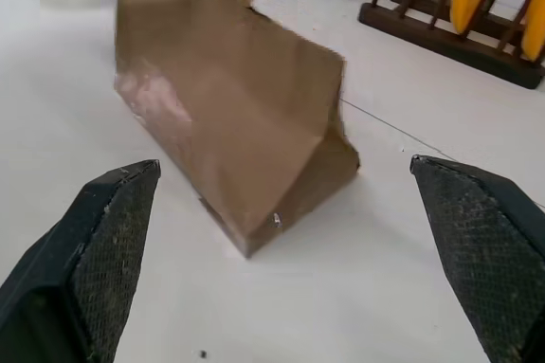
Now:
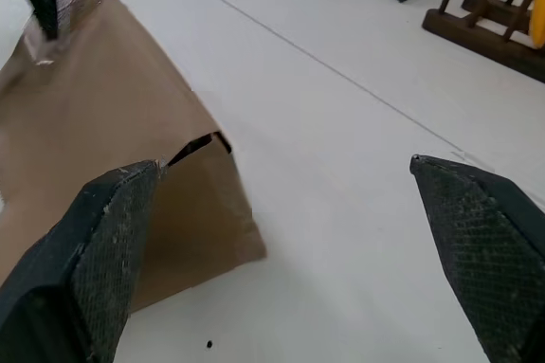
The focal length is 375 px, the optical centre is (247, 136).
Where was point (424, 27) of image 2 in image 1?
[359, 20]
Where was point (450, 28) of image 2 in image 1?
[383, 20]
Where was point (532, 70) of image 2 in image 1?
[457, 54]
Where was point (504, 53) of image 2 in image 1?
[432, 40]
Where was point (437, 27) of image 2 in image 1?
[371, 20]
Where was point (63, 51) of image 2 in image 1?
moved
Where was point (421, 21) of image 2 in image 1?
[356, 14]
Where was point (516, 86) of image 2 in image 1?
[445, 70]
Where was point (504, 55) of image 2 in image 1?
[433, 42]
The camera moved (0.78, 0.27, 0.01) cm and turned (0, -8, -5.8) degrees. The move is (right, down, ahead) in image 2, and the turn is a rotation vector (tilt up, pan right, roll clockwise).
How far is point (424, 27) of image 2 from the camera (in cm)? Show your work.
In image 1: (359, 20)
Lens distortion: small
Without the rotation = (359, 20) rotated by (0, 8, 5.8) degrees = (431, 29)
Parallax in x = 431 - 424 = 7 px, too small to triangulate
Estimated depth ~ 44.3 cm
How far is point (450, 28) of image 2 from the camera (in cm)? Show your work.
In image 1: (383, 20)
Lens distortion: small
Without the rotation = (383, 20) rotated by (0, 8, 5.8) degrees = (458, 30)
Parallax in x = 458 - 450 = 8 px, too small to triangulate
Estimated depth ~ 42.2 cm
